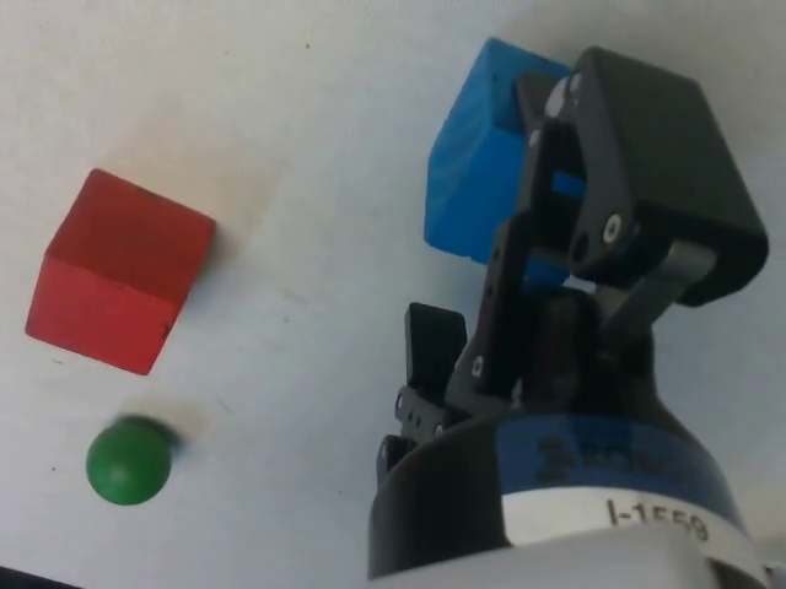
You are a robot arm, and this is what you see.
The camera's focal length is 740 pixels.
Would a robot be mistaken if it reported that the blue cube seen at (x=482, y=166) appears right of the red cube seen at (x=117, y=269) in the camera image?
No
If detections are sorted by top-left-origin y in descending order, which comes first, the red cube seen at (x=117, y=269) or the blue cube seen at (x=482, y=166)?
The red cube
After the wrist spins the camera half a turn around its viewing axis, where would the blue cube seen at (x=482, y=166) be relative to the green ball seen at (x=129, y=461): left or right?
Left
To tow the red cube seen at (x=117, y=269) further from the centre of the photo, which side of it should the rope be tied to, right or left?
Left
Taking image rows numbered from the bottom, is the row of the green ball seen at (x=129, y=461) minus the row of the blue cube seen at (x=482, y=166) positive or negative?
Negative
